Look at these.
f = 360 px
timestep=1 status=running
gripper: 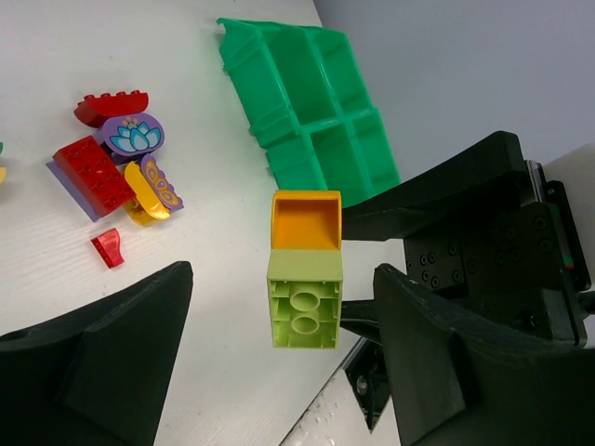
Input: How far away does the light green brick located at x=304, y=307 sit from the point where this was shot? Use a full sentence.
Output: The scene depth at the light green brick located at x=304, y=307 is 6.1 in.
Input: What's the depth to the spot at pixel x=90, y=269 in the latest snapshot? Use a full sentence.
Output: The range from the camera to the spot at pixel x=90, y=269 in the latest snapshot is 12.6 in.
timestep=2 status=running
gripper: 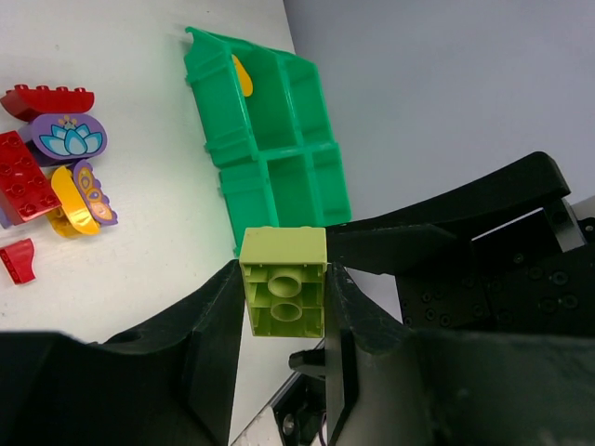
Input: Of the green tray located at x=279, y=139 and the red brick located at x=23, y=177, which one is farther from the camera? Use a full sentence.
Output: Between the red brick located at x=23, y=177 and the green tray located at x=279, y=139, the more distant from the lens is the green tray.
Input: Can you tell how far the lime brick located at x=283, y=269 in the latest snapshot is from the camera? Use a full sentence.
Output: The lime brick located at x=283, y=269 in the latest snapshot appears at a camera distance of 5.2 in.
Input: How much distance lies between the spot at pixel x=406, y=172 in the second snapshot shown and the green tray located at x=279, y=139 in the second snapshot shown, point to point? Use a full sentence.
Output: The vector from the spot at pixel x=406, y=172 in the second snapshot shown to the green tray located at x=279, y=139 in the second snapshot shown has a length of 12.4 in.
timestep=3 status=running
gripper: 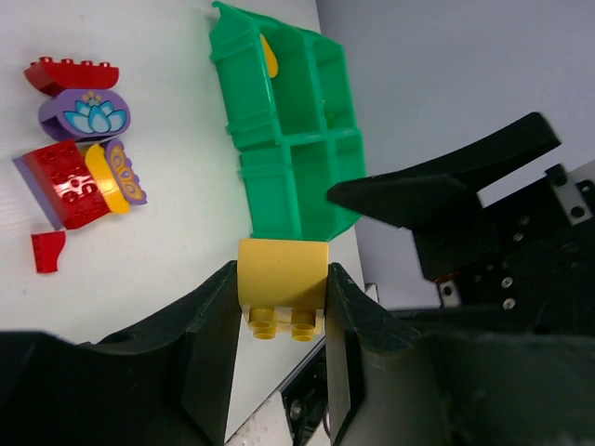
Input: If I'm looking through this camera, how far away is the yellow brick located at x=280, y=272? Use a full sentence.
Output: The yellow brick located at x=280, y=272 sits 4.9 in from the camera.
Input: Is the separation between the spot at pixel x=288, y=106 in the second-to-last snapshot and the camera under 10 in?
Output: No.
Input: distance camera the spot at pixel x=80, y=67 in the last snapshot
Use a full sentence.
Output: The distance from the camera to the spot at pixel x=80, y=67 in the last snapshot is 11.3 in.
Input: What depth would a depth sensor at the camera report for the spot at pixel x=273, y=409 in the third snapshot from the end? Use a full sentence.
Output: The distance between the lens and the spot at pixel x=273, y=409 in the third snapshot from the end is 17.3 in.
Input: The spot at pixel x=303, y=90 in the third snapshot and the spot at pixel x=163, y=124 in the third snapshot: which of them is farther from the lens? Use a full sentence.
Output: Of the spot at pixel x=303, y=90 in the third snapshot and the spot at pixel x=163, y=124 in the third snapshot, the one farther from the camera is the spot at pixel x=303, y=90 in the third snapshot.
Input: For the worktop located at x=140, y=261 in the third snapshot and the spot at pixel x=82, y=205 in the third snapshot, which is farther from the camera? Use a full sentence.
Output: Of the worktop located at x=140, y=261 in the third snapshot and the spot at pixel x=82, y=205 in the third snapshot, the one with the larger depth is the worktop located at x=140, y=261 in the third snapshot.
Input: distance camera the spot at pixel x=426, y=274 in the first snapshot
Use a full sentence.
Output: From where the picture was taken, the spot at pixel x=426, y=274 in the first snapshot is about 8.5 in away.
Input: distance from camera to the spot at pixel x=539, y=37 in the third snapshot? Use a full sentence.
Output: Looking through the camera, the spot at pixel x=539, y=37 in the third snapshot is about 22.4 in away.
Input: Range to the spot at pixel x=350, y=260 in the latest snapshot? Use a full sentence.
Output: The scene depth at the spot at pixel x=350, y=260 in the latest snapshot is 29.7 in.
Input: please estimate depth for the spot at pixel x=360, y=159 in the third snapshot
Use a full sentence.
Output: The distance between the camera and the spot at pixel x=360, y=159 in the third snapshot comes out to 24.8 in.
